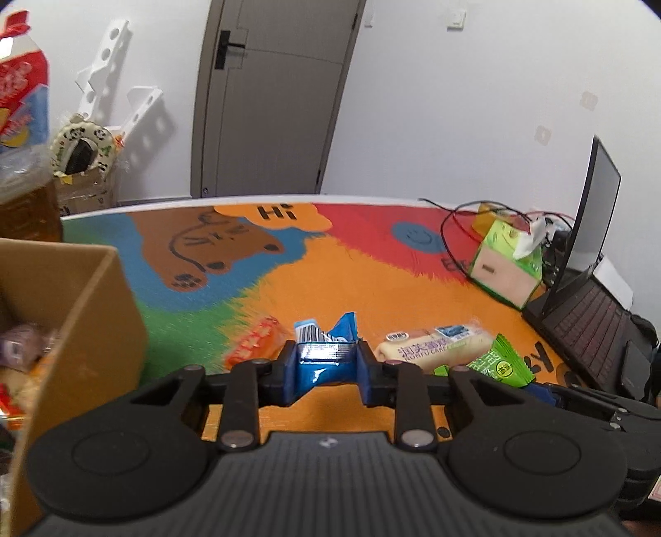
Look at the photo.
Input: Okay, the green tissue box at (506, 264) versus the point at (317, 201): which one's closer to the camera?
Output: The green tissue box at (506, 264)
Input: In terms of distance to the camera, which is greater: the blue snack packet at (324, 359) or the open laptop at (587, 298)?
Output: The open laptop
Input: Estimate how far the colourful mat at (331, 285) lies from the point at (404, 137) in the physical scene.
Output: About 1.192 m
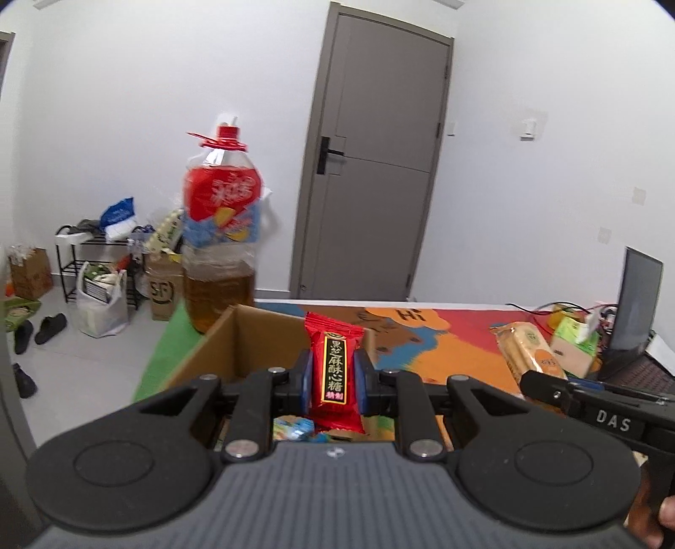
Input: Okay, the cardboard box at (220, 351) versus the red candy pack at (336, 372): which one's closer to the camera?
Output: The red candy pack
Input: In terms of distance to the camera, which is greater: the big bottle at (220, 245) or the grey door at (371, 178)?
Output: The grey door
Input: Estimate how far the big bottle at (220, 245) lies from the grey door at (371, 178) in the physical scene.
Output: About 1.682 m
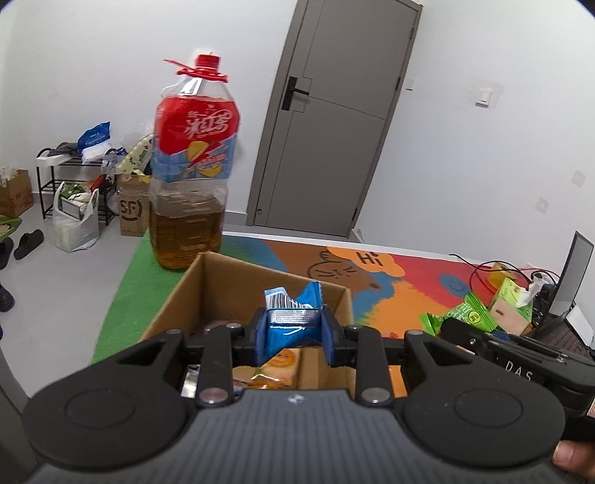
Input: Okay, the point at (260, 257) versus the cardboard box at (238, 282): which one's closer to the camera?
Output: The cardboard box at (238, 282)
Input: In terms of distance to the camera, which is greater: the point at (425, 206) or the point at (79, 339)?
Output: The point at (425, 206)
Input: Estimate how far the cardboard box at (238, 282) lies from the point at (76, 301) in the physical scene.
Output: About 1.284 m
